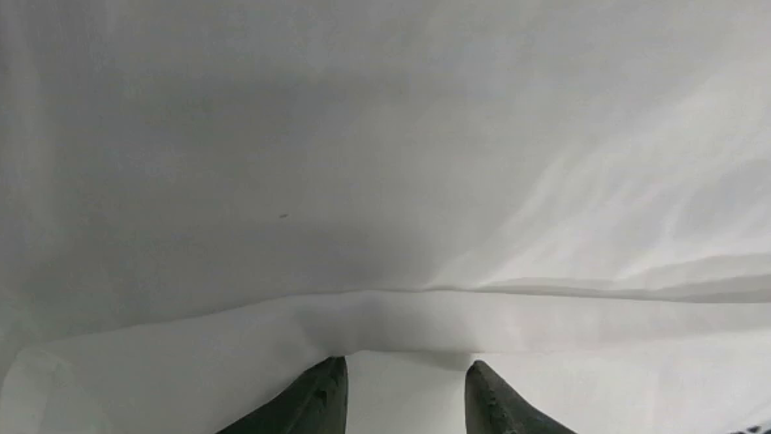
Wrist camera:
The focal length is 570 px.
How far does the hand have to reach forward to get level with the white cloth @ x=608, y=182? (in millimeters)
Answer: 29mm or so.
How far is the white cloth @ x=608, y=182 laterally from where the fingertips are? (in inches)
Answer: Close to 2.0in right.
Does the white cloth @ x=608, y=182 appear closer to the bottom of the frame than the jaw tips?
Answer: No.
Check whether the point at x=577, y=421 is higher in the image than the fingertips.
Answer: No.
